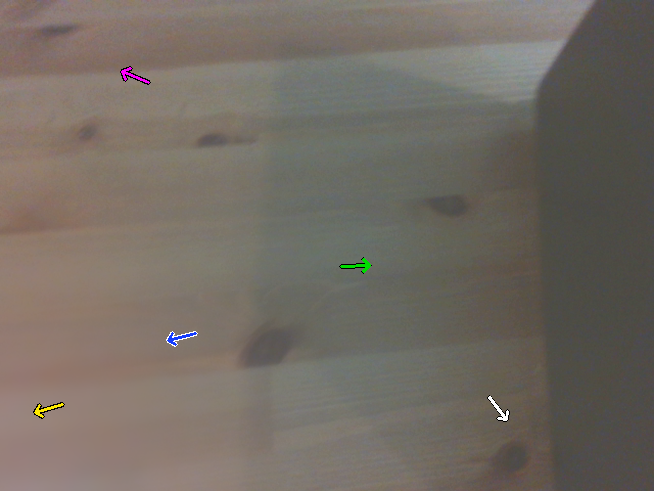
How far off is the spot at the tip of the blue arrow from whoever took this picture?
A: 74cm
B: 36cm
B: 36cm
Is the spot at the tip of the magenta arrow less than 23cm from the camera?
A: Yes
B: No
B: No
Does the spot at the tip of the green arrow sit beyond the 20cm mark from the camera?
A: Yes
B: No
A: Yes
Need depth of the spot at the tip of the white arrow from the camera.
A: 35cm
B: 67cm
A: 35cm
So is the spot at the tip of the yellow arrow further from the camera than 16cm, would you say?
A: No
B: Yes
B: Yes
